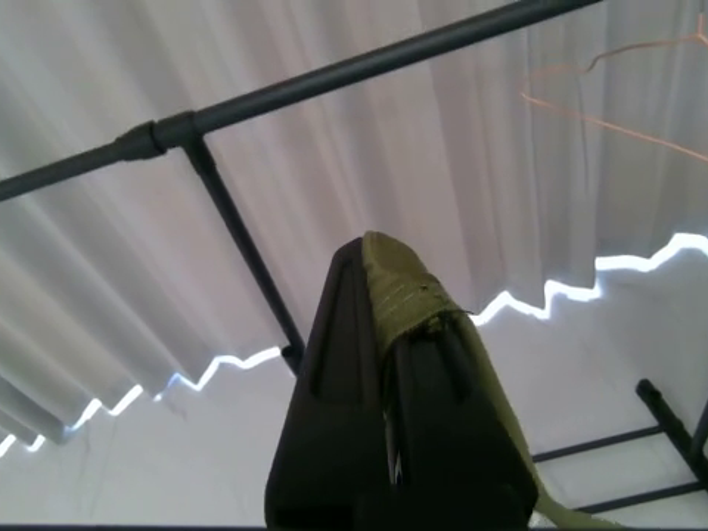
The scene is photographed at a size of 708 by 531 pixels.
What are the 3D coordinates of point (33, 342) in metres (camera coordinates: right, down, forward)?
(-1.012, 0.244, 1.444)

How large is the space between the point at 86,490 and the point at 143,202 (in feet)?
3.373

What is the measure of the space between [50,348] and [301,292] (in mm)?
824

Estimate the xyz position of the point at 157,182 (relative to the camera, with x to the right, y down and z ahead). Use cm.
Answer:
(-49.5, -20.9, 117.2)

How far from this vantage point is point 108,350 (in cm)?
151.5

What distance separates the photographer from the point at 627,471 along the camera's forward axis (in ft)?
3.933

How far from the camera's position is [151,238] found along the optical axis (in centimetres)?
127.8

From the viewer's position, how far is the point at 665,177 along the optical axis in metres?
1.430

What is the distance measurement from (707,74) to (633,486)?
1.031 meters

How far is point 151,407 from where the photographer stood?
5.632ft

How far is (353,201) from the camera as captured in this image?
1317 millimetres

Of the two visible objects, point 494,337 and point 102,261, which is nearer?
point 102,261

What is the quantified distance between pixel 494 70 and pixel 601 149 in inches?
16.17

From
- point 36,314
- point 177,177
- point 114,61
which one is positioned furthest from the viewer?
point 36,314

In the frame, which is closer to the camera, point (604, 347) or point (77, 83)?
point (77, 83)

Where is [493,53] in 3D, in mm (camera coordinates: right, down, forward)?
(314, -483, 1112)

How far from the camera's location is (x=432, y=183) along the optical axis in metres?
1.328

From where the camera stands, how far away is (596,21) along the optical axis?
44.02 inches

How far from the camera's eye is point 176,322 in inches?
59.33

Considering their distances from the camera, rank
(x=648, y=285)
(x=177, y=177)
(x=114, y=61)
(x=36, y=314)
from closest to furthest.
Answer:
(x=114, y=61) → (x=177, y=177) → (x=36, y=314) → (x=648, y=285)

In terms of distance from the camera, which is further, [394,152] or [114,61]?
[394,152]

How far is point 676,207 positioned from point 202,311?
4.897 feet

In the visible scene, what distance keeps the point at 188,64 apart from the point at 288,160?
0.323m
